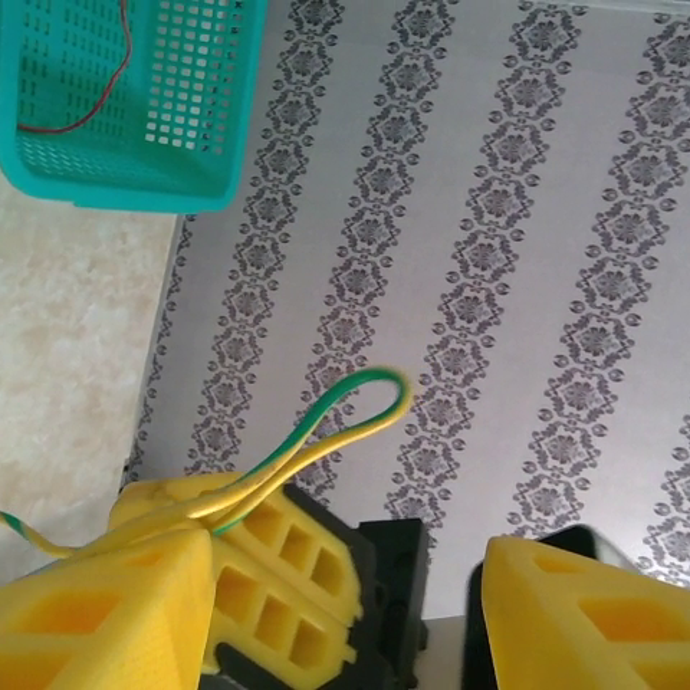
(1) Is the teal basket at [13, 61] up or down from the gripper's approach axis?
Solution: up
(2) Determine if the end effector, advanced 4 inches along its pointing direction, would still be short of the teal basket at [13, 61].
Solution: yes
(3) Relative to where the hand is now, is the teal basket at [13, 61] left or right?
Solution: left
